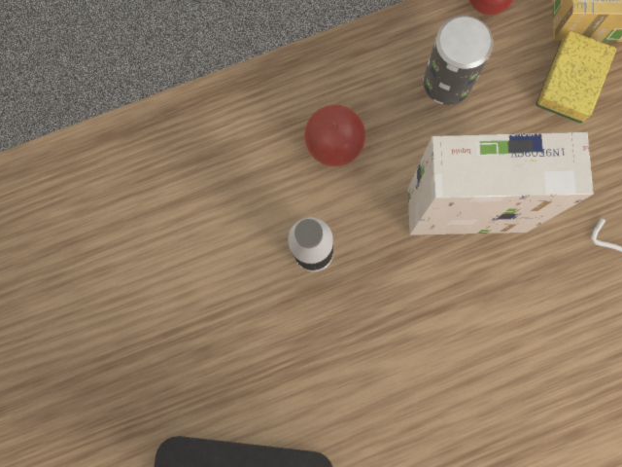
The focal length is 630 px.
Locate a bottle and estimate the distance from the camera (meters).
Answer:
(311, 244), 0.662 meters

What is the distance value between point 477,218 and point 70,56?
1364mm

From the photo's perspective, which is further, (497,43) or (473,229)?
(497,43)

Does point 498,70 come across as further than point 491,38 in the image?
Yes

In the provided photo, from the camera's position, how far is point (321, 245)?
685 mm

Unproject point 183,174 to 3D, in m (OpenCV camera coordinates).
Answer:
(-0.171, -0.078, 0.837)

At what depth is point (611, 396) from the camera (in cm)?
76.7

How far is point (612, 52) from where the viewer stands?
0.807 metres

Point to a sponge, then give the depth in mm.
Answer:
[575, 77], 804 mm

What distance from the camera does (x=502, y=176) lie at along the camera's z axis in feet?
1.967

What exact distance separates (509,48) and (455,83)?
144 mm

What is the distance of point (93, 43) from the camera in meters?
1.688

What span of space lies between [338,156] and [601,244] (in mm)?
352

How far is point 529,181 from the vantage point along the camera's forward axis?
59.8 cm

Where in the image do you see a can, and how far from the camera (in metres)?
[457, 59], 0.720 metres

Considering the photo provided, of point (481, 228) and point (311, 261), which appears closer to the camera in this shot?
point (311, 261)

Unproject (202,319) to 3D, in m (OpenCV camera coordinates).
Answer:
(-0.139, 0.110, 0.804)

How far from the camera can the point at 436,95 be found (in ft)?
2.679

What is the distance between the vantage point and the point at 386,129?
83.6cm

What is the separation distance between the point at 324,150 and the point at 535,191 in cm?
27.1
